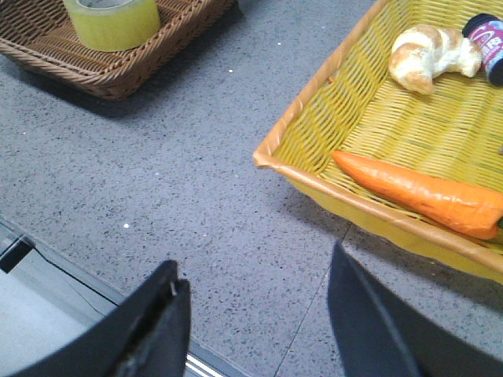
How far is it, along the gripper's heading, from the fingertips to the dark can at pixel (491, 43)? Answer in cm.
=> 35.3 centimeters
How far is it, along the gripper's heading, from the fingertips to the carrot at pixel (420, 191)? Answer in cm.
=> 19.1 centimeters
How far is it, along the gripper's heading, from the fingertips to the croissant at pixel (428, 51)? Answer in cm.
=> 34.2 centimeters
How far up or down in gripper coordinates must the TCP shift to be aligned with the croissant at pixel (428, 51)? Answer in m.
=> 0.053 meters up
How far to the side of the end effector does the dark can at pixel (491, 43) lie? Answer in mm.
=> 258 millimeters to the right
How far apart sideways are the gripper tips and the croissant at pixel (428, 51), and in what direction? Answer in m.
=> 0.186 meters to the right
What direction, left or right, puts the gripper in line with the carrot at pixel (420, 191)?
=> Right
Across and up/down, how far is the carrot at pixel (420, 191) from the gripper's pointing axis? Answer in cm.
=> 13.3 centimeters to the right, 4.7 centimeters down
